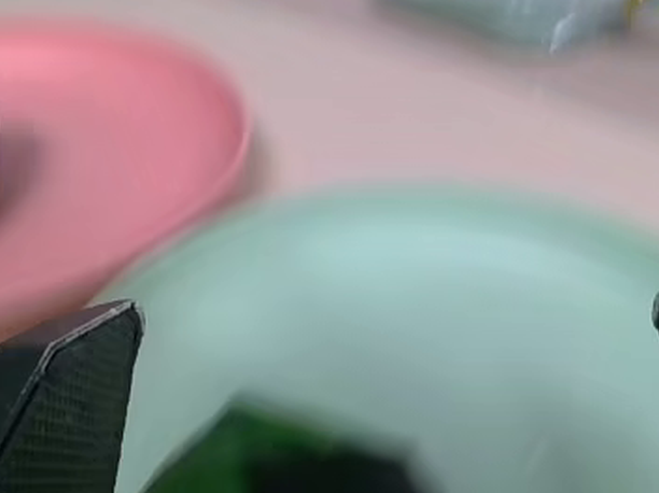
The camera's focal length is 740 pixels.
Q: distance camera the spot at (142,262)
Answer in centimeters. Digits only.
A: 19.9
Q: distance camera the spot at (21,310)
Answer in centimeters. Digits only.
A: 19.7
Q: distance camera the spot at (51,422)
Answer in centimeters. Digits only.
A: 7.1
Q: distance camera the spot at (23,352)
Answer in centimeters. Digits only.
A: 7.3
